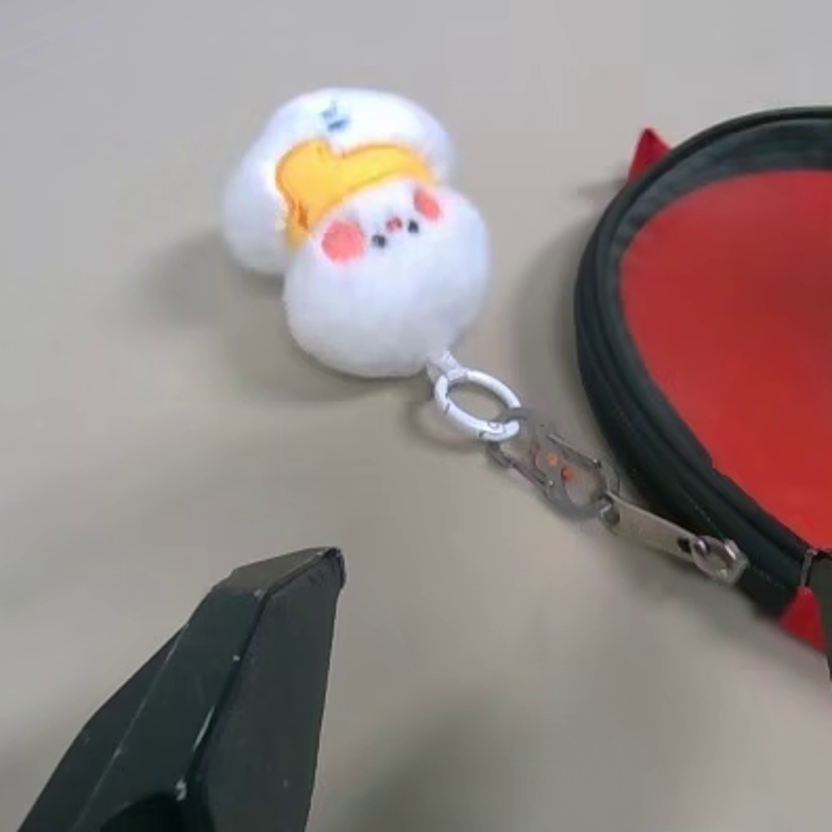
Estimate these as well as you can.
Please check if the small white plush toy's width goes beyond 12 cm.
No.

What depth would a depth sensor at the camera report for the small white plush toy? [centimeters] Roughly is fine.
I'd say 17 cm.

